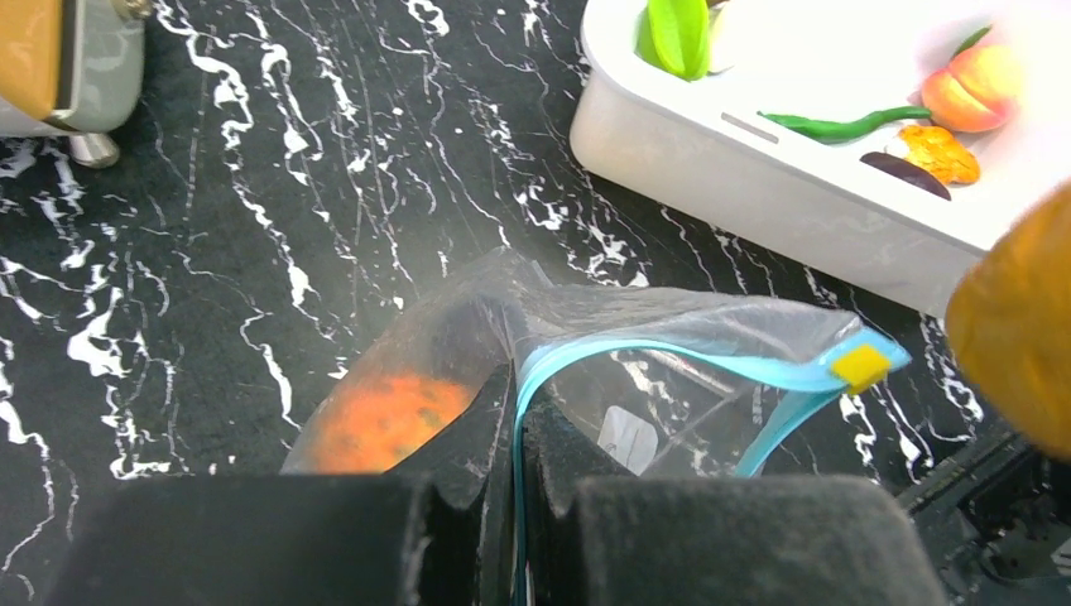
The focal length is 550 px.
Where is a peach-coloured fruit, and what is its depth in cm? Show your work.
Location: (971, 91)
Edges: (955, 58), (998, 125)
Apparent span = sqrt((998 - 955)**2 + (125 - 58)**2) = 80 px
True span ~ 7.2 cm
Distance = focal length * true span / apparent span = 550 * 7.2 / 80 = 49.5 cm
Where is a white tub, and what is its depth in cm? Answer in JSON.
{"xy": [820, 196], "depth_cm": 33.8}
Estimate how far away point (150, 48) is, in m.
0.391
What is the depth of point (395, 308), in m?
0.380
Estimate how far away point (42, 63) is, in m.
0.268
